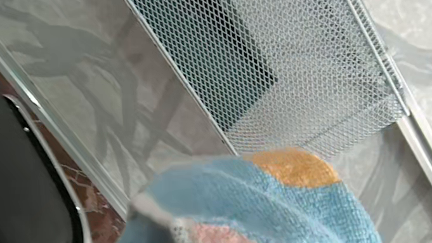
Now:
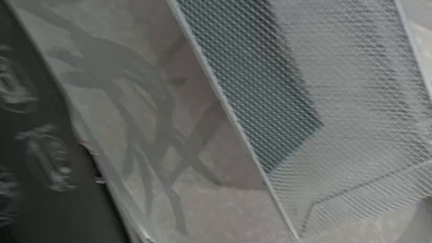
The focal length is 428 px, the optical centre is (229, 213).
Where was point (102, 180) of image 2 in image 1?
[29, 130]
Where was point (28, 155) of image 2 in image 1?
out of view
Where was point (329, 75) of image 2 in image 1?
[276, 30]
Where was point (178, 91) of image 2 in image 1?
[138, 67]
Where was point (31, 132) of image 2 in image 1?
out of view
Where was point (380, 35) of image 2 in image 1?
out of view
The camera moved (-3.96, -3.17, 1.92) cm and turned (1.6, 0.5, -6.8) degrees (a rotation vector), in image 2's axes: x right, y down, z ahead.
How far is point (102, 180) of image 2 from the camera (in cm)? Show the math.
Match in image 1: (29, 130)
Lens distortion: small, but non-square pixels can throw off triangulation
Depth: about 19.0 cm
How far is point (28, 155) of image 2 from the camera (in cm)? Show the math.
Match in image 1: out of view, so can't triangulate
Depth: about 15.9 cm
